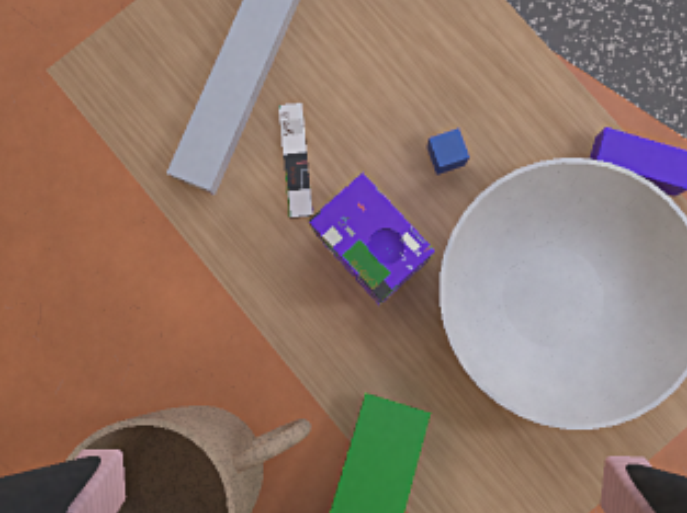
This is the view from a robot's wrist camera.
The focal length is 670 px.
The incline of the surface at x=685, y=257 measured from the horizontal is 67 deg.
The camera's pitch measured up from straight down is 8 deg.
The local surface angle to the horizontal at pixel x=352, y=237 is 0 deg.
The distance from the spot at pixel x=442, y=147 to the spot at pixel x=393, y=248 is 9.0cm.
